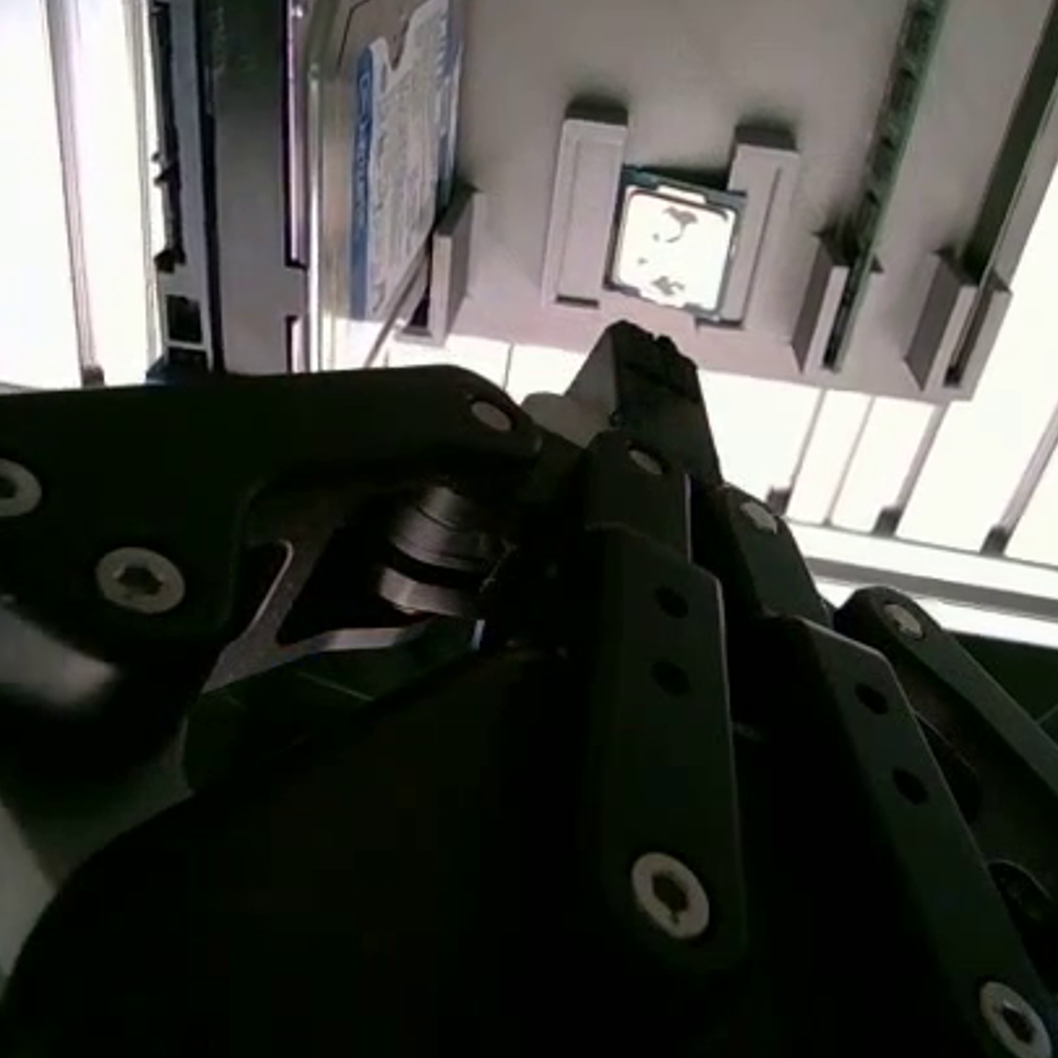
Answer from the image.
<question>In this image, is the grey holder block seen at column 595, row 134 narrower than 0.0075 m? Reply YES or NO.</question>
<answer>NO</answer>
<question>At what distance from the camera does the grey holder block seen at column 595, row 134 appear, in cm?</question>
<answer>27.8 cm</answer>
